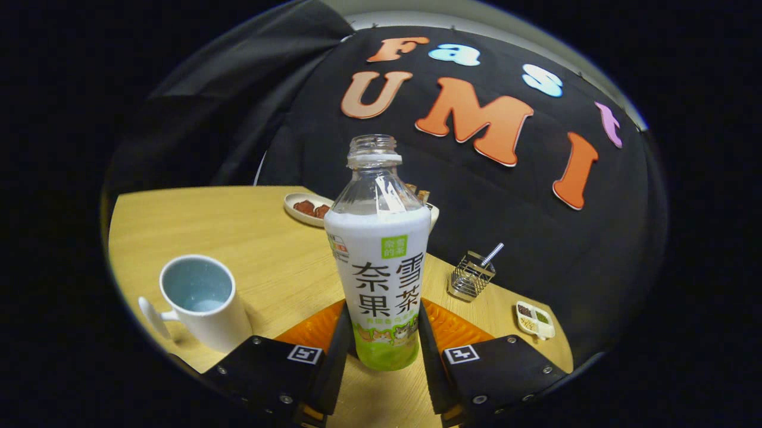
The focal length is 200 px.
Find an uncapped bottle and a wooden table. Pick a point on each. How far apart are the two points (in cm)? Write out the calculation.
Uncapped bottle: at (381, 267), depth ≈ 8.8 cm
Wooden table: at (262, 244), depth ≈ 27.8 cm
Difference across the image ≈ 20.4 cm
Depth difference = 27.8 − 8.8 = 19.0 cm
Total distance = √(difference across the image² + depth difference²) = √(20.4² + 19.0²) = 27.9 cm
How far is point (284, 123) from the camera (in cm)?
84.4
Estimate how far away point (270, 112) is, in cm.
74.3
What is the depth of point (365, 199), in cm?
8.8
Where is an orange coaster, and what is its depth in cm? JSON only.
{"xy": [453, 328], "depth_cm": 9.5}
